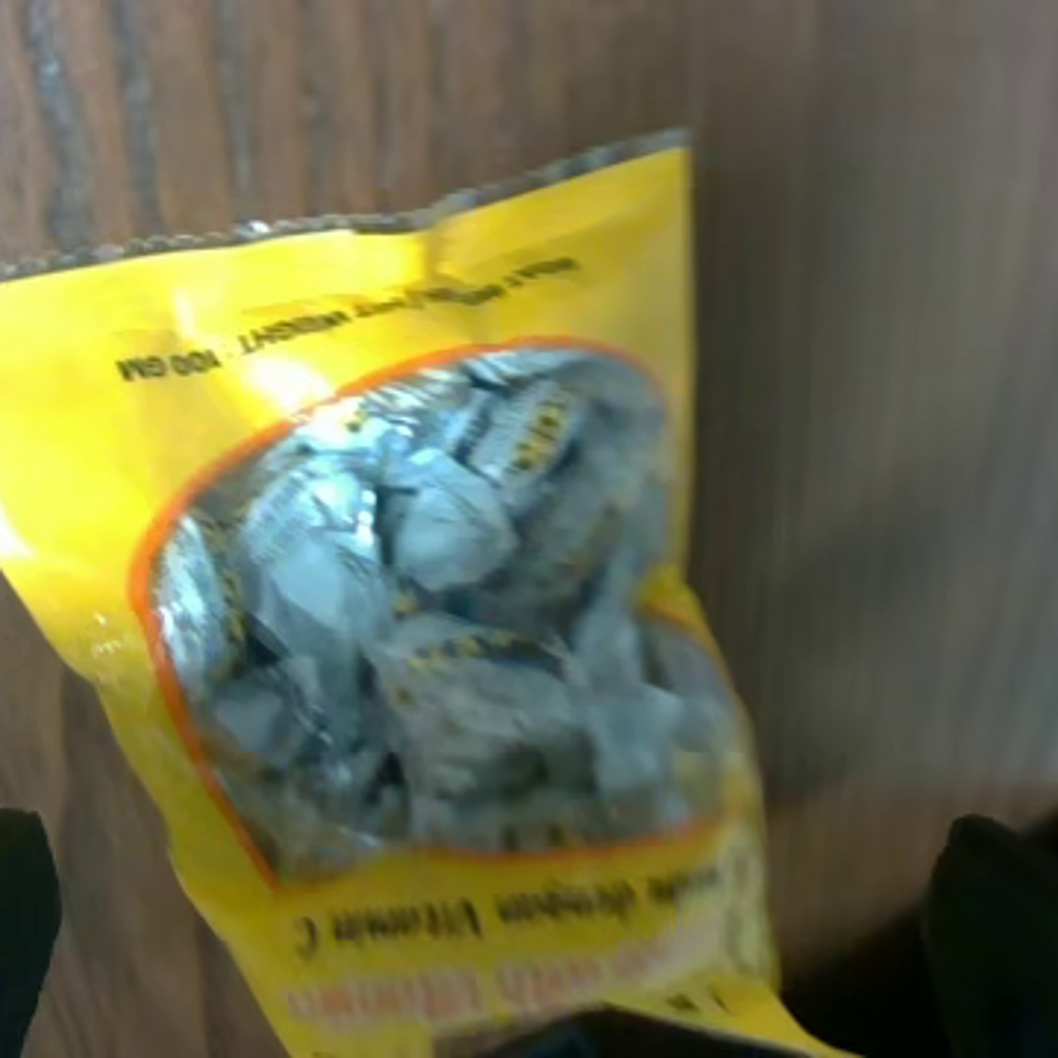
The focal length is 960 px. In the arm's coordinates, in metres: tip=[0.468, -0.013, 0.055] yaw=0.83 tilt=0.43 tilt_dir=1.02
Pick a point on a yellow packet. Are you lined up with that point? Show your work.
Yellow packet: at (304, 442)
Where the gripper would land: (359, 681)
Gap right in the picture: about -0.005 m
Gap up in the picture: about 0.032 m
Picture right, in the arm's axes = (cos(yaw), sin(yaw)) = (cos(0.83), sin(0.83)) = (0.675, 0.738)
Picture up, in the arm's axes = (-sin(yaw), cos(yaw)) = (-0.738, 0.675)
Move = gap right * picture right + gap up * picture up = -0.005 * (0.675, 0.738) + 0.032 * (-0.738, 0.675) = (-0.027, 0.018) m
Target = tip + move = (0.468, -0.013) + (-0.027, 0.018) = (0.441, 0.005) m
Distance to move = sqrt((-0.027)^2 + 0.018^2) = 0.032 m
Lined up (within 0.02 m)? 0.032 >= 0.02, so no
